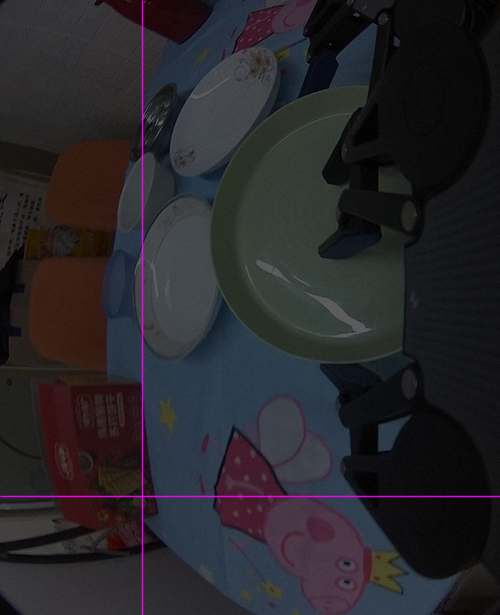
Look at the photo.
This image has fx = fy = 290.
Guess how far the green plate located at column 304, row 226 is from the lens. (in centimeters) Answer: 17.5
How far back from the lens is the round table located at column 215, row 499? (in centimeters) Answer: 25.2
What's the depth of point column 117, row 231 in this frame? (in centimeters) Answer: 50.1
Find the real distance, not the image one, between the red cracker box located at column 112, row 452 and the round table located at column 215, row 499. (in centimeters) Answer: 17.0
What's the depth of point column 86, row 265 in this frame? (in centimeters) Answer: 78.8
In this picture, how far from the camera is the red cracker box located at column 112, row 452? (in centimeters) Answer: 31.9
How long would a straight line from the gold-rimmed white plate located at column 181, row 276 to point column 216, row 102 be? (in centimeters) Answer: 23.3
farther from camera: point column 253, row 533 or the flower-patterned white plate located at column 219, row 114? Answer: flower-patterned white plate located at column 219, row 114
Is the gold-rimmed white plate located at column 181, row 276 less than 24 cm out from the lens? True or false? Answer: False
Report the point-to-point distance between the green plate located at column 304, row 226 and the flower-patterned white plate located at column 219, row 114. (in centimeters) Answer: 24.3
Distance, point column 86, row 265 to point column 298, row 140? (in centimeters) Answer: 83.0
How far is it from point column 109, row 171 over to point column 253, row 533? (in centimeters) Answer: 108.7
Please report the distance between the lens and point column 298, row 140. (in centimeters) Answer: 17.7
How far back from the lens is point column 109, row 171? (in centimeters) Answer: 86.9
